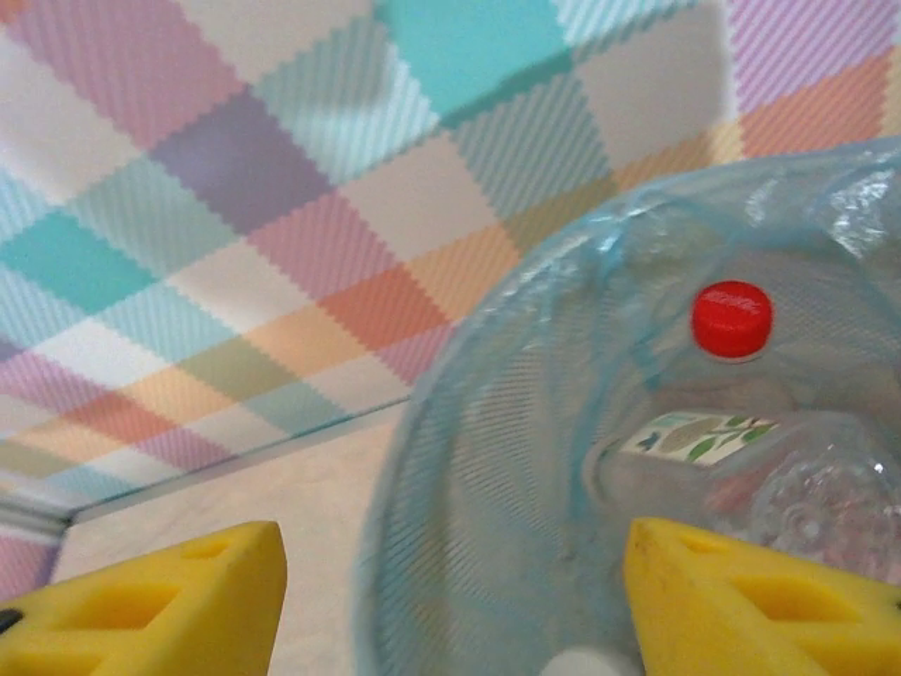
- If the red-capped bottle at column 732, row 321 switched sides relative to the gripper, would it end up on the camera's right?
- No.
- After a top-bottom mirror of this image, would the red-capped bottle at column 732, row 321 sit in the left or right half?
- Right.
